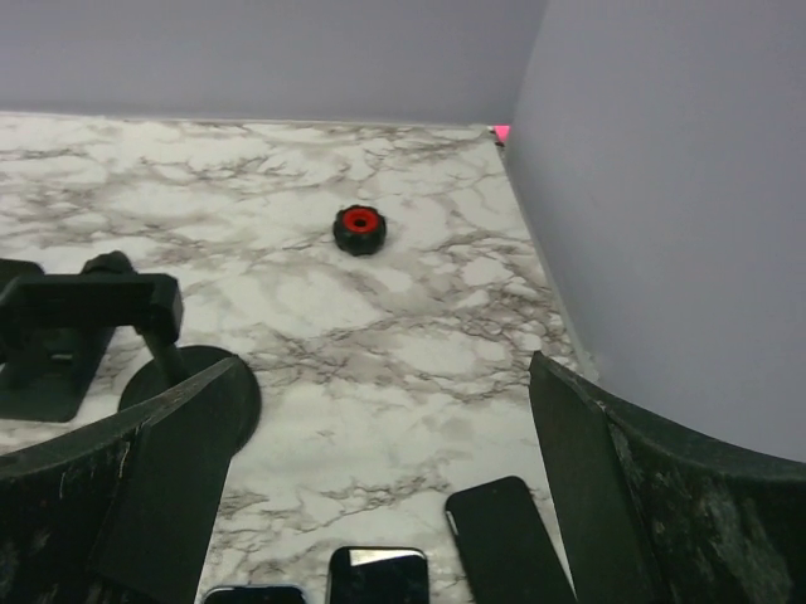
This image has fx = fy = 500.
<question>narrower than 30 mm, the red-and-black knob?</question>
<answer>no</answer>
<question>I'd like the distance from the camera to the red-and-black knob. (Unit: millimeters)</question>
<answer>532</answer>
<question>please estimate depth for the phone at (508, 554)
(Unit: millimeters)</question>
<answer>369</answer>
